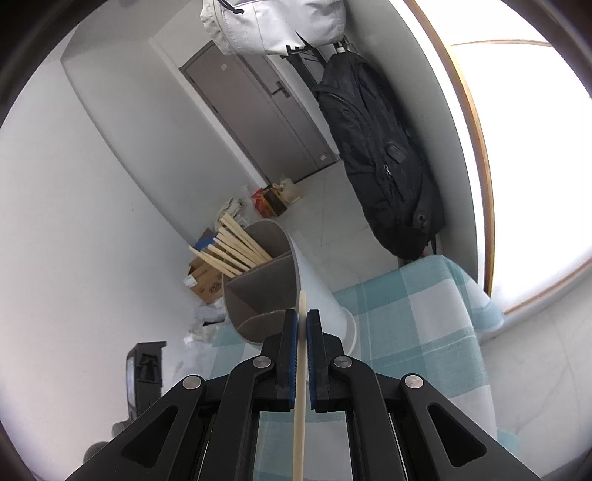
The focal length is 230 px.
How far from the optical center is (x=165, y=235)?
3.989ft

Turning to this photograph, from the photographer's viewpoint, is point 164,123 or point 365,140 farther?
point 164,123

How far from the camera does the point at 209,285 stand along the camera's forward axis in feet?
3.906

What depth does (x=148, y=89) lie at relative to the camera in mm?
1290

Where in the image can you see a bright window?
(536, 155)

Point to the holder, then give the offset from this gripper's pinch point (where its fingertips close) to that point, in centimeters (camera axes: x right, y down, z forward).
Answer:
(314, 285), offset (1.0, -0.8, 9.8)

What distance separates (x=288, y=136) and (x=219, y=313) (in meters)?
1.943

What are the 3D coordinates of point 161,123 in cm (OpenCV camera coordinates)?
(-119.0, -112.0, 139.6)

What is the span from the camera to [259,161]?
2.442m

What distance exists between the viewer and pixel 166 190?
133.5 centimetres

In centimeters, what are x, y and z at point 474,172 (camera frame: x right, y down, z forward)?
(20.9, -10.4, 20.8)

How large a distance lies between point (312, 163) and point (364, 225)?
1504 mm

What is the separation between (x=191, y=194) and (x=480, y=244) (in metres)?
1.762

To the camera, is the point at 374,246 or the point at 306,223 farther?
the point at 306,223

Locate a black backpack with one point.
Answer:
[377,159]

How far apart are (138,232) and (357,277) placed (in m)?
1.189

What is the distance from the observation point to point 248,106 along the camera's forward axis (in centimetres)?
200.6

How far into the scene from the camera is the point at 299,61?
645mm

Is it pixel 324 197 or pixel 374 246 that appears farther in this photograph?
pixel 324 197

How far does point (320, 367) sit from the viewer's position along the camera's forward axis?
0.076 metres
